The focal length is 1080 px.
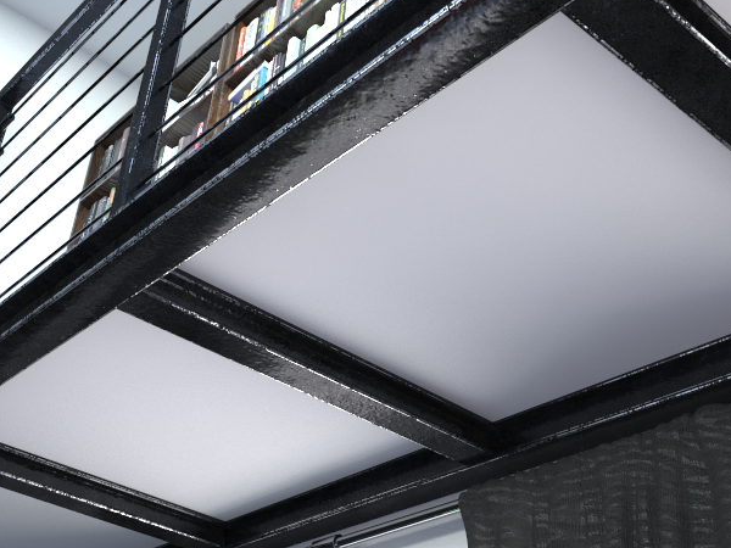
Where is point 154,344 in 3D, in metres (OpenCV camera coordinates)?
(-0.38, 0.12, 1.92)

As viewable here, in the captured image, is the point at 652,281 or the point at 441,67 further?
the point at 652,281

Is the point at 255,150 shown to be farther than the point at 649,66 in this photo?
Yes

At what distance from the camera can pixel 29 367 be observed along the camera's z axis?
2027 millimetres

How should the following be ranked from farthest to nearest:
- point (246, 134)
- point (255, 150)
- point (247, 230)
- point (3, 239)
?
1. point (3, 239)
2. point (247, 230)
3. point (246, 134)
4. point (255, 150)

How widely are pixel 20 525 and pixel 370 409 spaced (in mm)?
1323

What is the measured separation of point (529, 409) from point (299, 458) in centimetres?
54

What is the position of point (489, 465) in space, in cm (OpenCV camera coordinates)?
(24, 37, 208)

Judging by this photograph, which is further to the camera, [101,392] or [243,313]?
[101,392]

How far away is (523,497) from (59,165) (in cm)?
255

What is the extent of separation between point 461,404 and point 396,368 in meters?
0.18

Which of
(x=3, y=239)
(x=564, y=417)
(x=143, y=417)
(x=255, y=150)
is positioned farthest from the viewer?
(x=3, y=239)

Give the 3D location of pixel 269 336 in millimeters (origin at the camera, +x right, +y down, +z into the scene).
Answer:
(-161, 106, 1819)

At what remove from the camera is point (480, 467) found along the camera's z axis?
209 centimetres

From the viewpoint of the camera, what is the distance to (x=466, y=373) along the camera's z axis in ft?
6.34

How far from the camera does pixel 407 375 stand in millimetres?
1955

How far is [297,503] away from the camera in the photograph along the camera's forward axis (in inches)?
99.2

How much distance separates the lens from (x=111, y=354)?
1964 mm

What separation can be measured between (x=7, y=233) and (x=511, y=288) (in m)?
2.45

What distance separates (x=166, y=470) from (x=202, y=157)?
1144 mm

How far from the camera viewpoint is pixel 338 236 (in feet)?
5.25

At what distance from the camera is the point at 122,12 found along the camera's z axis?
4.01 meters

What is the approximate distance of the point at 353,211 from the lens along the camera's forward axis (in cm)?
154
